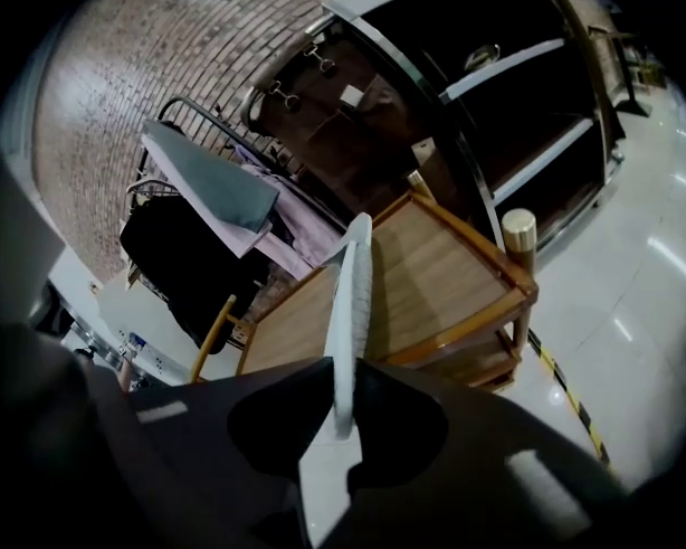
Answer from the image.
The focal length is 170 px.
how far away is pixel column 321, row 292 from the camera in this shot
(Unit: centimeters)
Depth: 35.7 centimeters.
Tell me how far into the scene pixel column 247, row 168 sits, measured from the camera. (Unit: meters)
Maybe 0.392 meters.
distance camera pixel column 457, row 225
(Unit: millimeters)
Its depth is about 168 millimeters.
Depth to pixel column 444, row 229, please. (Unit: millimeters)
It's 197 millimeters away.
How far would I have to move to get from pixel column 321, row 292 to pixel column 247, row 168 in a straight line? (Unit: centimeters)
approx 40.6 centimeters
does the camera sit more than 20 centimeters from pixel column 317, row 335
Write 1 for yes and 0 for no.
1
